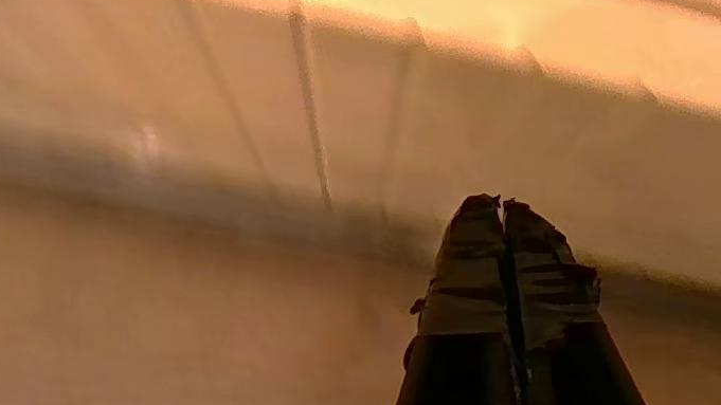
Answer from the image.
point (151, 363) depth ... 52.5 cm.
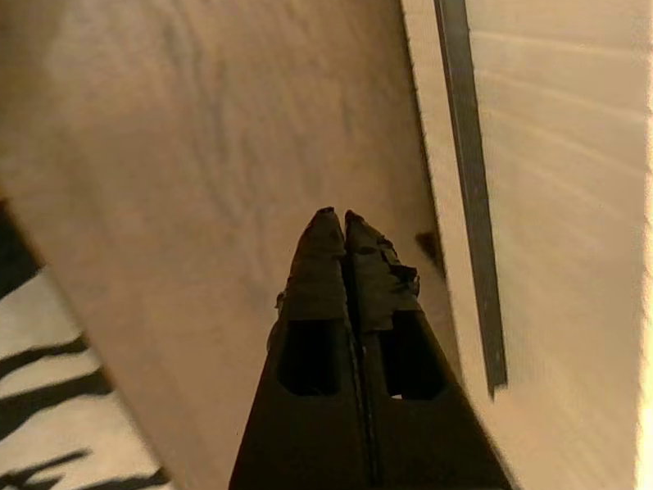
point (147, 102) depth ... 55.9 cm.
